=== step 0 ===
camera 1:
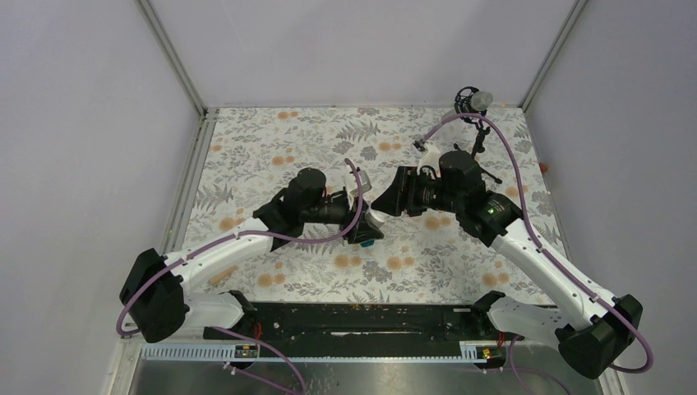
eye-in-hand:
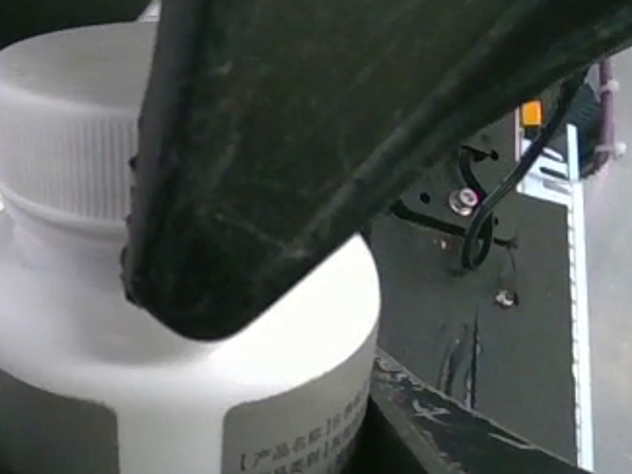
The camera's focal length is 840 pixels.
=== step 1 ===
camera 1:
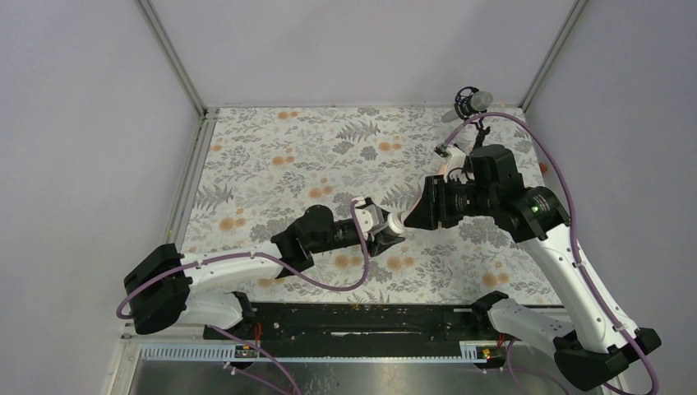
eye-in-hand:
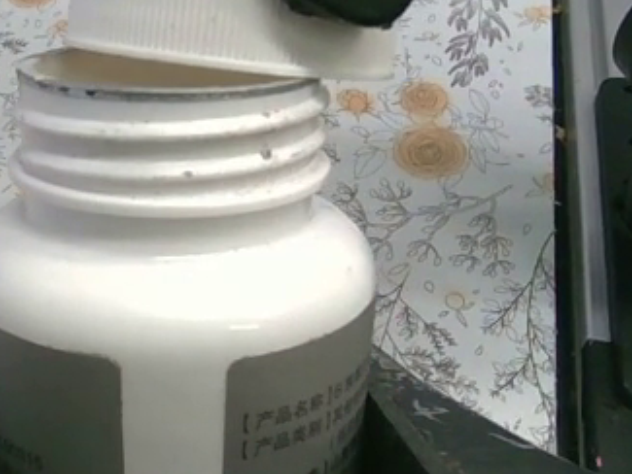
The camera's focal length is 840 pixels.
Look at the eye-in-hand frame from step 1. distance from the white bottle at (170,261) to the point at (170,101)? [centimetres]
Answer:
1.6 centimetres
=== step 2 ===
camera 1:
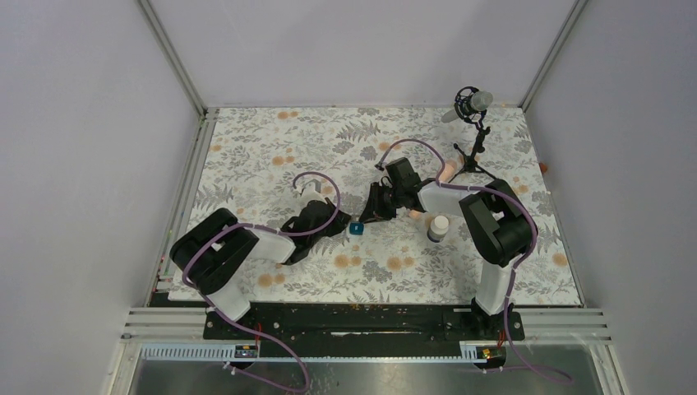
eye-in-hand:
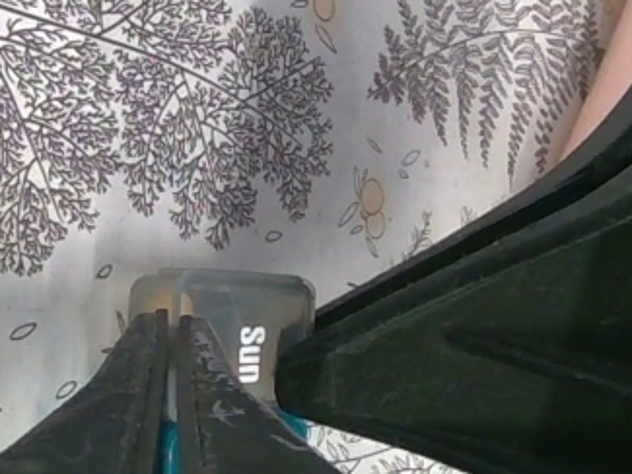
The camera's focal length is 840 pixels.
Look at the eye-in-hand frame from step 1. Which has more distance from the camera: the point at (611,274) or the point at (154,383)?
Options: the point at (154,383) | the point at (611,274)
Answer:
the point at (611,274)
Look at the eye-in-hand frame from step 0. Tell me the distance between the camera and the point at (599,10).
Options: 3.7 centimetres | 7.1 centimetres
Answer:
7.1 centimetres
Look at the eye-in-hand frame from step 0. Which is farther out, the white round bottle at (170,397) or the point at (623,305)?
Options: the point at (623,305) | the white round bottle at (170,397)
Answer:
the point at (623,305)
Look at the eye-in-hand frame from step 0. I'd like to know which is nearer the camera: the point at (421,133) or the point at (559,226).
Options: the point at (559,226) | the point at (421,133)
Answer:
the point at (421,133)
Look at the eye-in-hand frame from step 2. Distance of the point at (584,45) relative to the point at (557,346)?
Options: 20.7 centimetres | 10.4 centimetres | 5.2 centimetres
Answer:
20.7 centimetres
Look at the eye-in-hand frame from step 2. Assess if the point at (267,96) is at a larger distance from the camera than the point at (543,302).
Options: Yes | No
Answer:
Yes
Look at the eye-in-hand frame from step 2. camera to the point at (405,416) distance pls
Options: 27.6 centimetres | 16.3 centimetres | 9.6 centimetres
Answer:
16.3 centimetres
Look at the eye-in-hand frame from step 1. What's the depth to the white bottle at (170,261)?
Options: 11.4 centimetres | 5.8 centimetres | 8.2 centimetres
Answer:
8.2 centimetres
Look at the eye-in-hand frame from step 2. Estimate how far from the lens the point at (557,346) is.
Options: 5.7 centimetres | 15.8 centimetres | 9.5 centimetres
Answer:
15.8 centimetres
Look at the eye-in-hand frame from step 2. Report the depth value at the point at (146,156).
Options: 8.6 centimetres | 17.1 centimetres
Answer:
17.1 centimetres
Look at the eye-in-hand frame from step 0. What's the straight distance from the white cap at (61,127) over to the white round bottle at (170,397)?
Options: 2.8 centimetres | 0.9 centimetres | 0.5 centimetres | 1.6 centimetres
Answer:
2.8 centimetres
